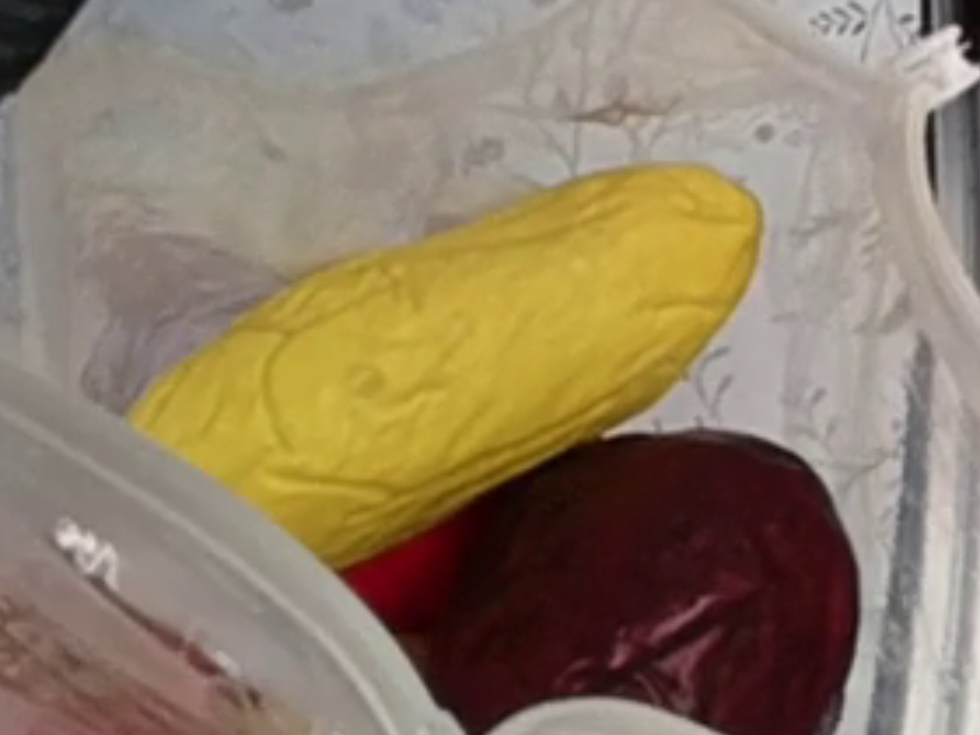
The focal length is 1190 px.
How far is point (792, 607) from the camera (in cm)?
16.7
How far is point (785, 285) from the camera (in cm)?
37.2
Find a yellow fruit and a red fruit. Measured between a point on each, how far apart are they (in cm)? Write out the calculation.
Yellow fruit: pixel (428, 369), depth: about 17.5 cm
Red fruit: pixel (670, 568), depth: about 16.7 cm
Difference in the image plane: about 4.6 cm
Depth difference = 17.5 - 16.7 = 0.8 cm
Straight-line distance = sqrt(difference in the image plane^2 + depth difference^2) = sqrt(4.6^2 + 0.8^2) = 4.7 cm
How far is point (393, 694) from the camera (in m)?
0.085
